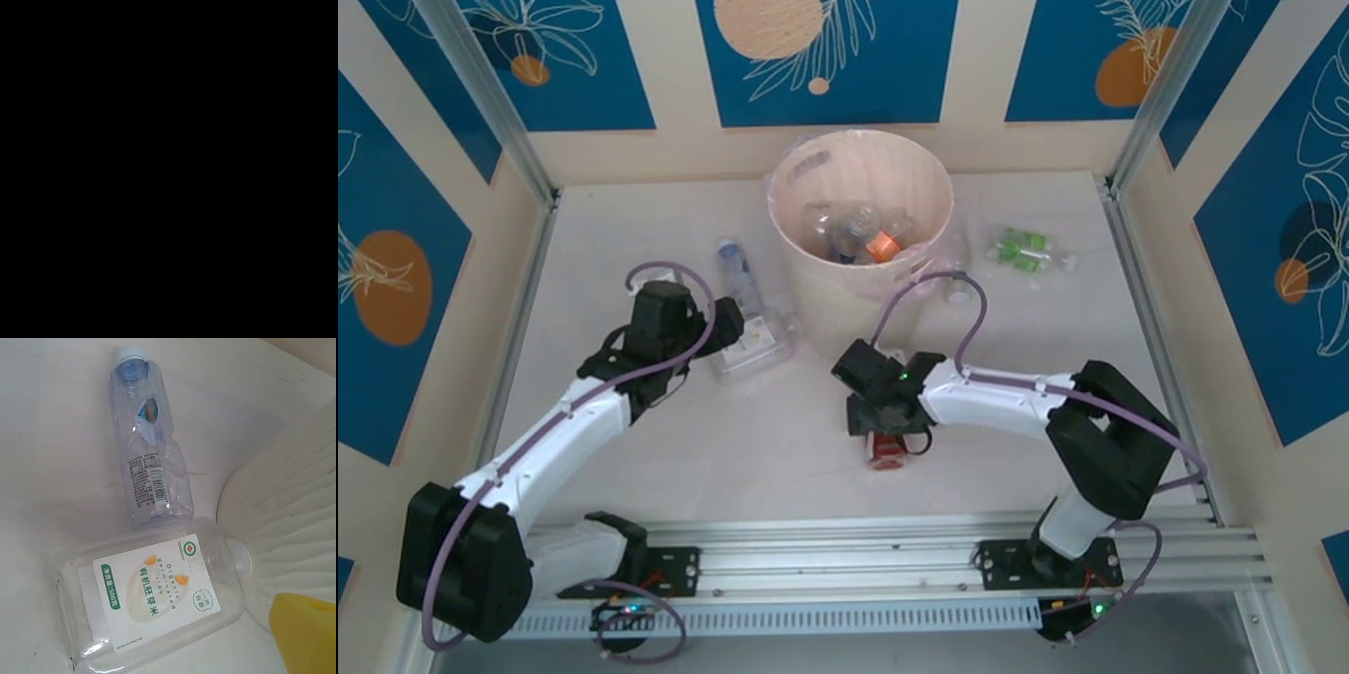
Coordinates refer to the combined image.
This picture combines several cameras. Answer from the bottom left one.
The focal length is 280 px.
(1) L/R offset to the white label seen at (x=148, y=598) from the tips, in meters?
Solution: Just about 0.012 meters to the right.
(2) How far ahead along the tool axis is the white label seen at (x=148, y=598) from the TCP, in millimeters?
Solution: I'd say 72 millimeters.
